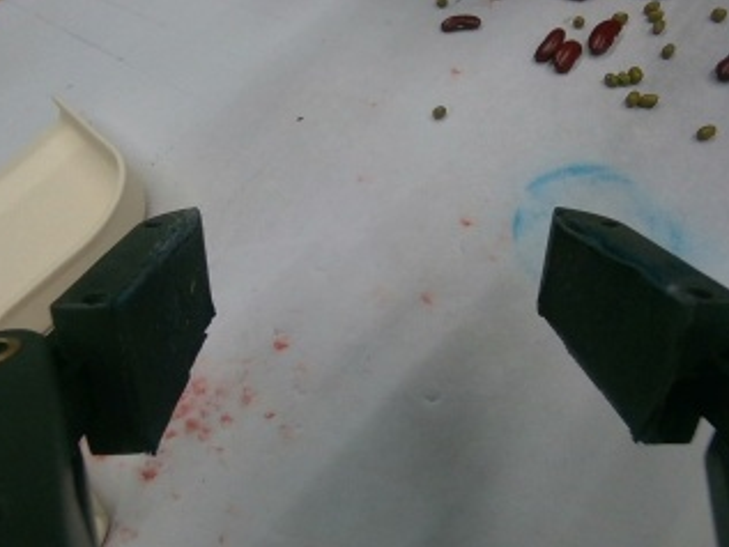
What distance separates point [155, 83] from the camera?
23.4 centimetres
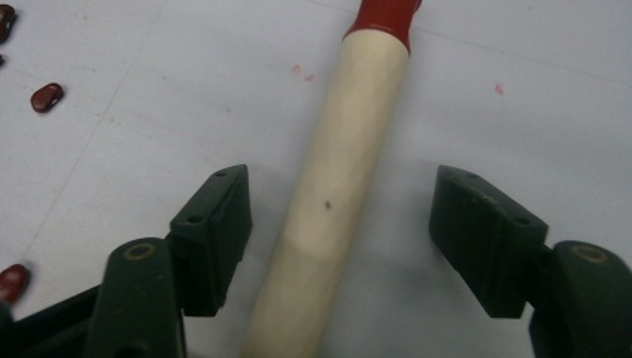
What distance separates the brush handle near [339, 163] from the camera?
9.6 centimetres
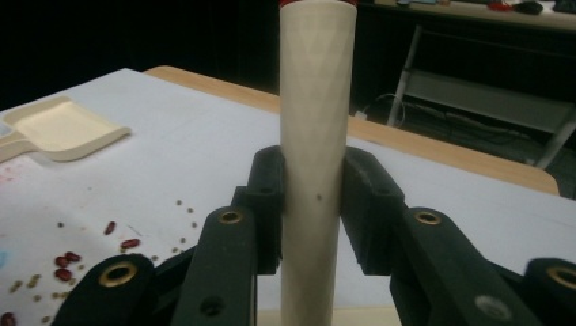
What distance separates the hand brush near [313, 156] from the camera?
9.1 centimetres
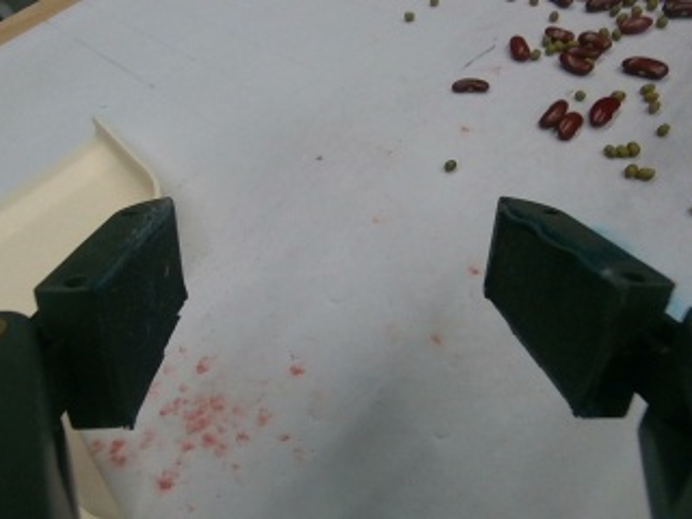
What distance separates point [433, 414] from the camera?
13.9 centimetres
